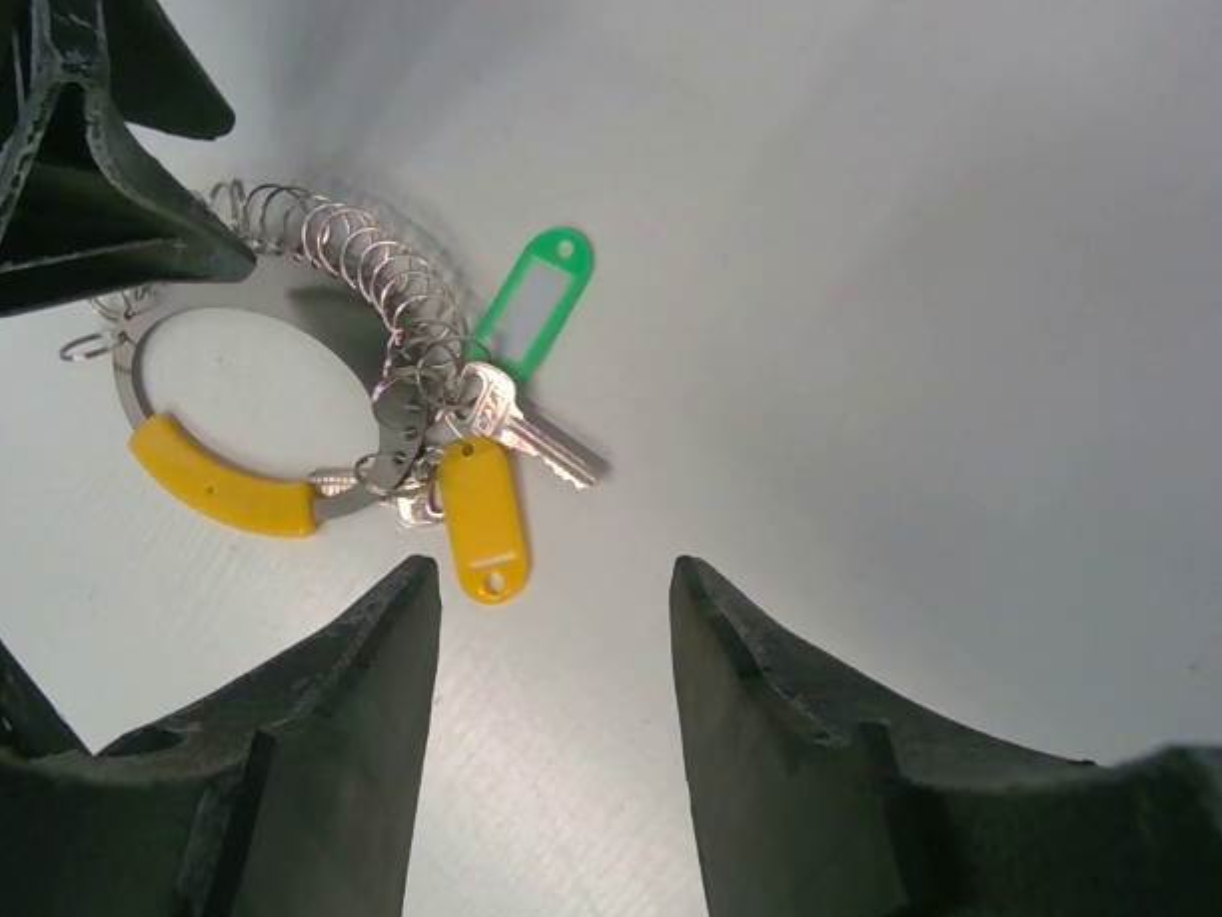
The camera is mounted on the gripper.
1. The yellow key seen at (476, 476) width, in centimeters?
Approximately 2.1 cm.
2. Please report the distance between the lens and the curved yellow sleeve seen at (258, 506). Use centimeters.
Approximately 27.1 cm.
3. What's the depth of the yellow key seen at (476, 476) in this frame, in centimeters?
Approximately 24.5 cm.
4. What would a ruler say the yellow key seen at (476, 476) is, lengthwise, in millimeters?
Approximately 48 mm.
